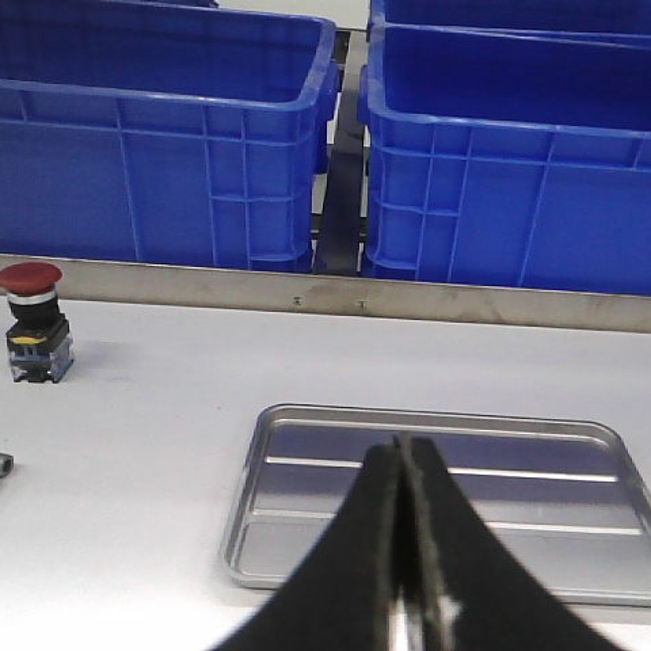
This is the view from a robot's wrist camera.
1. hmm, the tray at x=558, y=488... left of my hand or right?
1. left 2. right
2
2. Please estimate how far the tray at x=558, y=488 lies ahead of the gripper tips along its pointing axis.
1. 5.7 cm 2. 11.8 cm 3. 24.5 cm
3
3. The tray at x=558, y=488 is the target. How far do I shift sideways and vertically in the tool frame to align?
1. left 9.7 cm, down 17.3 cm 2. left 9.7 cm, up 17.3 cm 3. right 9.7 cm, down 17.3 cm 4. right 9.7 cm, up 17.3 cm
3
